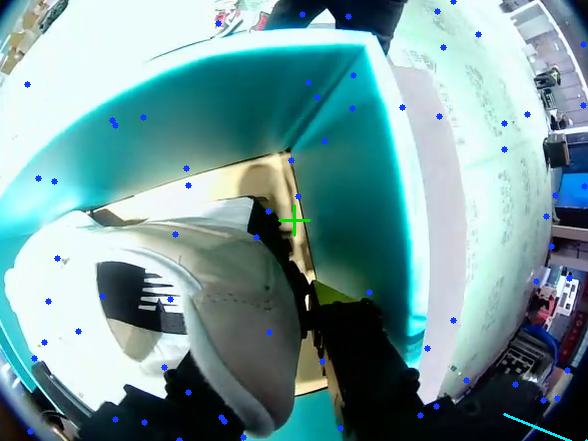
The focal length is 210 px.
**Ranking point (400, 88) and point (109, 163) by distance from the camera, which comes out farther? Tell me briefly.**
Point (400, 88) sits farther back.

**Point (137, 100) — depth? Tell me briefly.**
40 millimeters or so.

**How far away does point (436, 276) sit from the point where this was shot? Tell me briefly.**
Its depth is about 233 millimeters.

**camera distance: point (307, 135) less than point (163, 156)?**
no

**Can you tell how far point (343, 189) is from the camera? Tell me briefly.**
I'd say 93 millimeters.

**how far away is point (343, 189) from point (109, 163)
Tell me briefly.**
Roughly 113 millimeters in a straight line.

